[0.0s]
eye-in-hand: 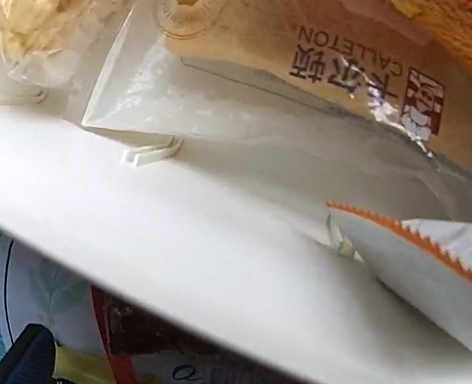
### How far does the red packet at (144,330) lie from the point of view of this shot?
12.2 cm

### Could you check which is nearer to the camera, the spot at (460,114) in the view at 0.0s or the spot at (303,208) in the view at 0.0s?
the spot at (460,114) in the view at 0.0s

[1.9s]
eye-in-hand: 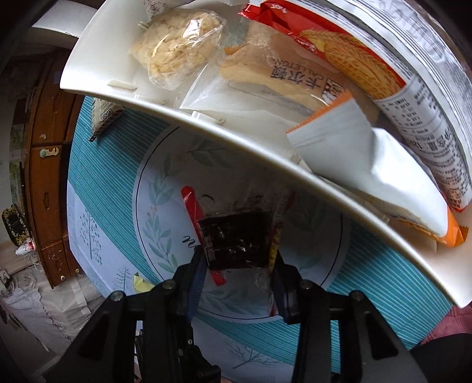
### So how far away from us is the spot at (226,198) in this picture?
13.8 cm

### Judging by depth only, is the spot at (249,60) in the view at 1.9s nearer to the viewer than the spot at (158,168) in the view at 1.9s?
yes

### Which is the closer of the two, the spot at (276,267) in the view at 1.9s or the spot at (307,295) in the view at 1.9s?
the spot at (307,295) in the view at 1.9s

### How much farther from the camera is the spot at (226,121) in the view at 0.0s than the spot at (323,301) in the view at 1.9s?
4.4 cm

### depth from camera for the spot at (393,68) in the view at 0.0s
7.9 cm

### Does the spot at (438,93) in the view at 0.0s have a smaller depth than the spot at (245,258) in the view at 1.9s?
yes

